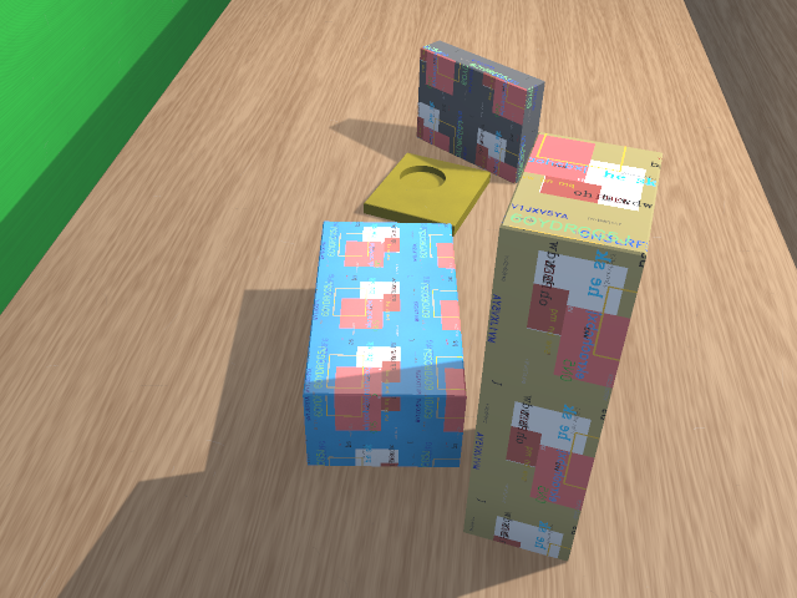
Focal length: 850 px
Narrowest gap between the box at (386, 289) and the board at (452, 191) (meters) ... 0.063
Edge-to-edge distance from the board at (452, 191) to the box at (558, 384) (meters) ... 0.181
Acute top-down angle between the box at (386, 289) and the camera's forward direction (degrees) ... 1
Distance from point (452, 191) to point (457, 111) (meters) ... 0.076
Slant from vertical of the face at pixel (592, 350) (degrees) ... 0
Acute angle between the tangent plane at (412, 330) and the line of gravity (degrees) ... 90
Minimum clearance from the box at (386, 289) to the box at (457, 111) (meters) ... 0.147
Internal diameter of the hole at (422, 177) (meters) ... 0.036
